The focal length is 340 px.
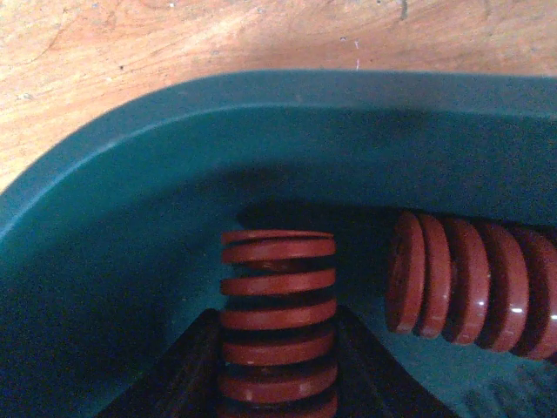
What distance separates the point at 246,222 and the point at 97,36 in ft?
0.321

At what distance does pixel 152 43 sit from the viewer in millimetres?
123

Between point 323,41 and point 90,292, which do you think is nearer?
point 90,292

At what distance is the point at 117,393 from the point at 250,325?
37 mm

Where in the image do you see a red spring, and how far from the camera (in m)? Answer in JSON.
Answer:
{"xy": [277, 296], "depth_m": 0.080}

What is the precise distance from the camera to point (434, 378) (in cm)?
9.1

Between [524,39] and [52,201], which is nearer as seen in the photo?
[52,201]

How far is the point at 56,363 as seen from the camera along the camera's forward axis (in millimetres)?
62

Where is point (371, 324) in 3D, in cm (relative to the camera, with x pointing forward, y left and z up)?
(9.5, -2.7, -3.3)

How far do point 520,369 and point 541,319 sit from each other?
0.032 metres

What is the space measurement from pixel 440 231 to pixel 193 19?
4.33 inches

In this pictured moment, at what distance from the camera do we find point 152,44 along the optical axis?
0.123 meters

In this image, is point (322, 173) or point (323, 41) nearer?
point (322, 173)

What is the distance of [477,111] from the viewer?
41mm

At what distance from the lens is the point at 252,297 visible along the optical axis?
83mm

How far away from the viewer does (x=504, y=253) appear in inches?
2.74

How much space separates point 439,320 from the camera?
0.070m

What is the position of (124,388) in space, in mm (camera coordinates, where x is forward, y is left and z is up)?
(82, 37, -45)
